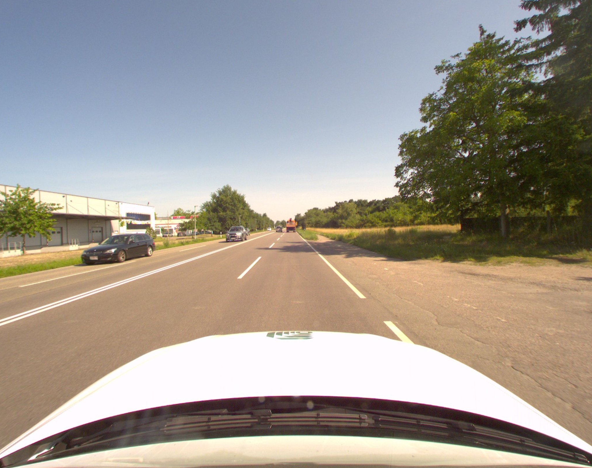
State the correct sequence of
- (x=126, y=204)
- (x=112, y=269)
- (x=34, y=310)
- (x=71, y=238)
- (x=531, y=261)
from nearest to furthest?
(x=34, y=310)
(x=531, y=261)
(x=112, y=269)
(x=71, y=238)
(x=126, y=204)

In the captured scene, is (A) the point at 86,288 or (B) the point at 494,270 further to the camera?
(B) the point at 494,270

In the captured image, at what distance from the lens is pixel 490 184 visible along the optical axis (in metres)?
14.2

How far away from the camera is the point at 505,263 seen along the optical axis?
10.5m

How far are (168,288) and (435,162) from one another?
1635 cm

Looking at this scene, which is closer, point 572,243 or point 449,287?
point 449,287

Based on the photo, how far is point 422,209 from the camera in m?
21.0

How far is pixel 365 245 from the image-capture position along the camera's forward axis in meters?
19.2

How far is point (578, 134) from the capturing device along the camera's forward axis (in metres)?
11.7

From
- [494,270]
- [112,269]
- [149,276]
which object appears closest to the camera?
[149,276]

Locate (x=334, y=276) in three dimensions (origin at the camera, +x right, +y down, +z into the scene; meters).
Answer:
(1.14, 1.26, 8.71)

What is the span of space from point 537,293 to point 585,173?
9.10 metres

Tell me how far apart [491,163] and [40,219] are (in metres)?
31.4

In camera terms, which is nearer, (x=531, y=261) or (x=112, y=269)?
(x=531, y=261)

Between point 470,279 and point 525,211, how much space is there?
12.5 meters

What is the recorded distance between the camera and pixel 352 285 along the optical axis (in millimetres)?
7291

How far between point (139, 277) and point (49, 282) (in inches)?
119

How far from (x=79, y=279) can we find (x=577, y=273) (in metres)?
15.3

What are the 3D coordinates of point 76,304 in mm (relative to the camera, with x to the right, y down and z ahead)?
(-4466, 1409, 5594)

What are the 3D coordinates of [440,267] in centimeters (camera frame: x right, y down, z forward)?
(535, 123, 1076)

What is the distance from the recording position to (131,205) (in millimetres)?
65338

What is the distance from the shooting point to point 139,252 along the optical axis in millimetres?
15771

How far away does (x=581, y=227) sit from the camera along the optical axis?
13.9m
